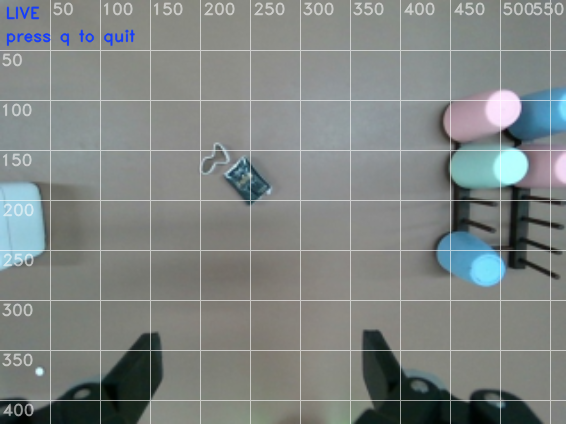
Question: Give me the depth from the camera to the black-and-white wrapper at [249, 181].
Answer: It's about 61.0 cm away.

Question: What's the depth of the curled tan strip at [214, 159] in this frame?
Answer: About 63.0 cm from the camera.

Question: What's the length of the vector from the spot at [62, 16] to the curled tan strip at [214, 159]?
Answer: Close to 36.4 cm.

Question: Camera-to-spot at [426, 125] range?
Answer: Roughly 60.2 cm from the viewpoint.

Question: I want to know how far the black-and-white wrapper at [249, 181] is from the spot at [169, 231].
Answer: The distance is about 18.6 cm.

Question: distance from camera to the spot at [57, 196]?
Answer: I'd estimate 64.8 cm.

